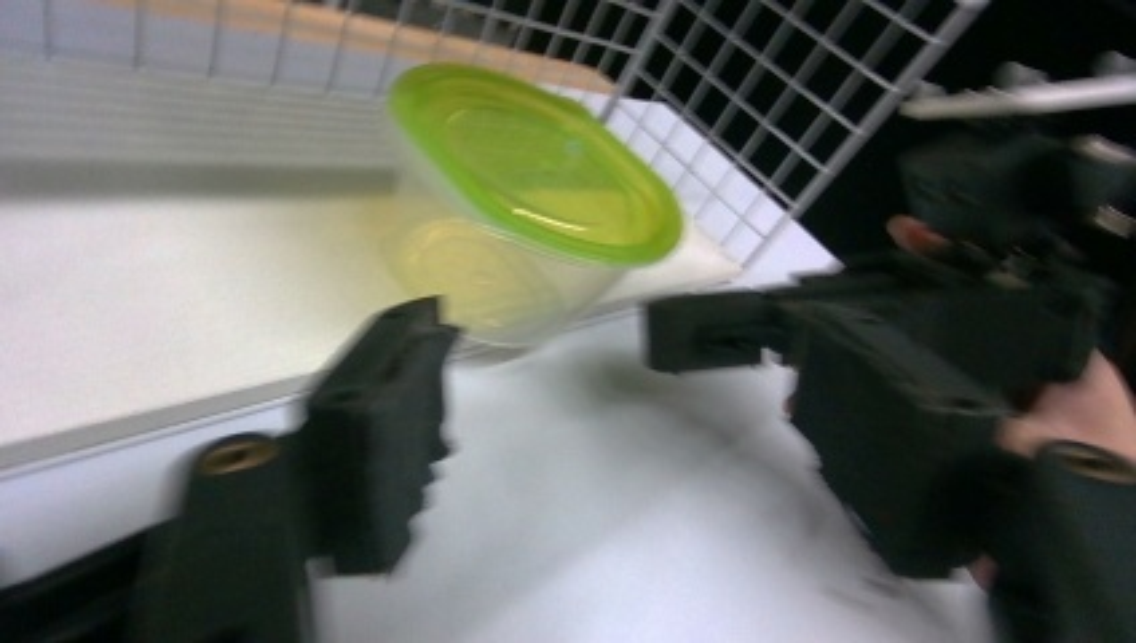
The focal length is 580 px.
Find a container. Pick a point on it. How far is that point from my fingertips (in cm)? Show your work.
Where the fingertips would meet: at (617, 360), depth ≈ 11.4 cm
Container: at (545, 237), depth ≈ 16.6 cm
Forward = object depth - fingertip depth = 16.6 - 11.4 = 5.2 cm
Right of the fingertips ≈ -1.6 cm
Down from the fingertips ≈ -3.2 cm
Distance = √(forward² + right² + down²) = √(5.2² + (-1.6)² + (-3.2)²) = 6.3 cm
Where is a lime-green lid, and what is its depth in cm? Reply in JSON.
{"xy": [531, 159], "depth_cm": 20.6}
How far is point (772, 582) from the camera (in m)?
0.215
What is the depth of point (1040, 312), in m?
0.157
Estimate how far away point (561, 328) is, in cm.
21.9
